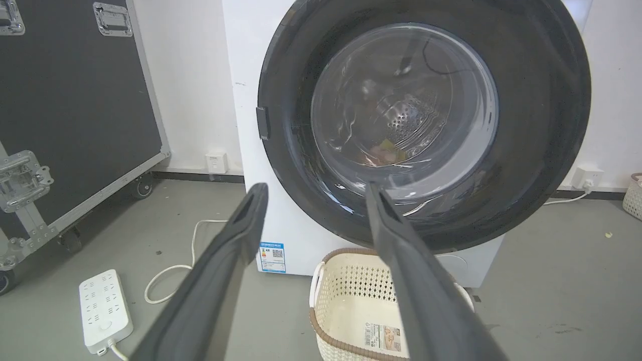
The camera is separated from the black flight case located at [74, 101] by 28.6 in.
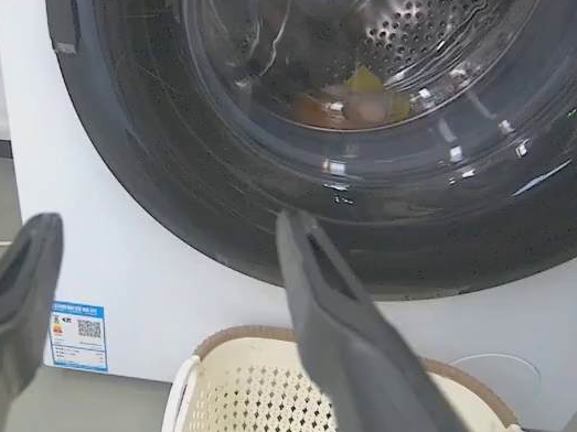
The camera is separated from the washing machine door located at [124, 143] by 16.9 in.
